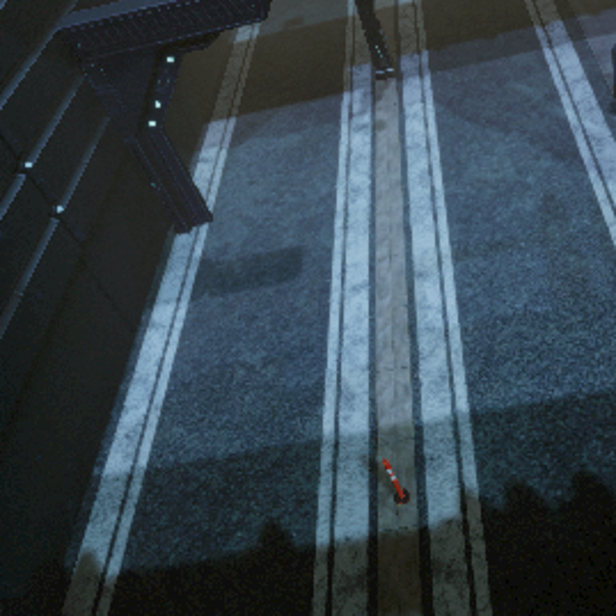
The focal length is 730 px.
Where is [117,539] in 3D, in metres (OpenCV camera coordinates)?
(-2.57, 3.13, 11.71)

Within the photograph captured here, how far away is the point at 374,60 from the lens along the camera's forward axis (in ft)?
56.3

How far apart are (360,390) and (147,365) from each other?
4077 millimetres

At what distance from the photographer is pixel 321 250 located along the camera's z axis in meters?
14.2

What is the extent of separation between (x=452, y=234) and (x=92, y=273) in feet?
20.7

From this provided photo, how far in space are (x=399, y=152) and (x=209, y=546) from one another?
8.45 metres

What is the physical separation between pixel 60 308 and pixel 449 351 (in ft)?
20.0

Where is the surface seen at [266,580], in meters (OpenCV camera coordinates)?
(-0.43, 3.40, 10.49)

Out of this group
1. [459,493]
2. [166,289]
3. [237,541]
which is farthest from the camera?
[166,289]

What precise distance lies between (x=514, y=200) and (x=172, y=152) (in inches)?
264

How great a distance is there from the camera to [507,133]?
14685 mm

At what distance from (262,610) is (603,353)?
576 centimetres

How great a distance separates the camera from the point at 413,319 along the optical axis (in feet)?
40.7

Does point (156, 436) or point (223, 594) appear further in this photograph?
point (156, 436)

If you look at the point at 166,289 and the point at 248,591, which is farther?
the point at 166,289

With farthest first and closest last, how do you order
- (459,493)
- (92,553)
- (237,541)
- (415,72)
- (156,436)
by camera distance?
(415,72), (156,436), (92,553), (237,541), (459,493)

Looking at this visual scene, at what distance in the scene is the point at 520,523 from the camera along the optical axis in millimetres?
9687

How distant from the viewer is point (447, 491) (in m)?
10.3

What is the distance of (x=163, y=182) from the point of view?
1501 centimetres

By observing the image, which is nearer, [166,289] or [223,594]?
[223,594]

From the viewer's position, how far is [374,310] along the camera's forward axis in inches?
505

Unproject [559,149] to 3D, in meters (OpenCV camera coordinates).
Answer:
(5.05, -3.14, 13.84)

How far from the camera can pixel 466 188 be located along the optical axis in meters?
14.0
